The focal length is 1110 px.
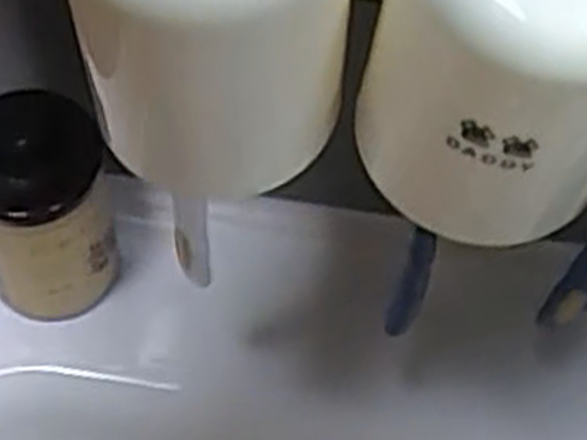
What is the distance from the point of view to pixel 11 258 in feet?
1.552

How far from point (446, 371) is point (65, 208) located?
0.658ft

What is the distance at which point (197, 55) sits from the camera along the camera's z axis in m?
0.217

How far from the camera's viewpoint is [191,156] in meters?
0.263

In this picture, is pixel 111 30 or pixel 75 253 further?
pixel 75 253

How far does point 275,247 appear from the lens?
53.7cm

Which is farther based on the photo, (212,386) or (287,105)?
(212,386)

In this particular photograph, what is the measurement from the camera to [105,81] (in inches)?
9.51

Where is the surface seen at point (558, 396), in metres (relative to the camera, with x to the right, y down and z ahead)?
(0.124, 0.083, 0.544)

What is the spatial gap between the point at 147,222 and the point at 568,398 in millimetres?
218

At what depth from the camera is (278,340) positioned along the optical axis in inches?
20.93

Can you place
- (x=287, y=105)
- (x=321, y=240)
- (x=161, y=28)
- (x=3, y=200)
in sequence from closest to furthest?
1. (x=161, y=28)
2. (x=287, y=105)
3. (x=3, y=200)
4. (x=321, y=240)

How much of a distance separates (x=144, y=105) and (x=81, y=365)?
31.5cm

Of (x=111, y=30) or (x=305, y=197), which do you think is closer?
(x=111, y=30)

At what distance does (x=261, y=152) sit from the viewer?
263mm

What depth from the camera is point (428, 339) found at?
531 millimetres

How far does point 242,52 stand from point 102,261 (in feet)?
1.019

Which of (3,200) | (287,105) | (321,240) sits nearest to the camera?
(287,105)

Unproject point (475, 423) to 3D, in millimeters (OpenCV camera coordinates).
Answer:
(86, 96, 545)

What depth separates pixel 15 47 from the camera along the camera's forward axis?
0.479 metres

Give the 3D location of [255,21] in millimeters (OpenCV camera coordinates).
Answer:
(-7, -37, 207)

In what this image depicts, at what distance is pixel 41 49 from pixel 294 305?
0.547 feet

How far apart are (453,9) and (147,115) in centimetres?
7.2
